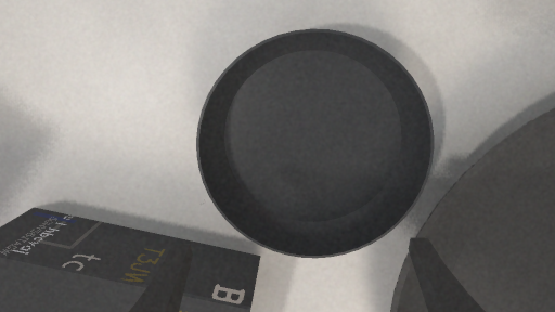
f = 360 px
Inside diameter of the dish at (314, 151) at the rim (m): 0.089 m
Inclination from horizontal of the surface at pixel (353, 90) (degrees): 0°
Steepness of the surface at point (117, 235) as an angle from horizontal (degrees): 90°
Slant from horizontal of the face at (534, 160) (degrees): 22°
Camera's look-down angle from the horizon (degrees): 73°
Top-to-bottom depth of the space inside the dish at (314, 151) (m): 0.018 m
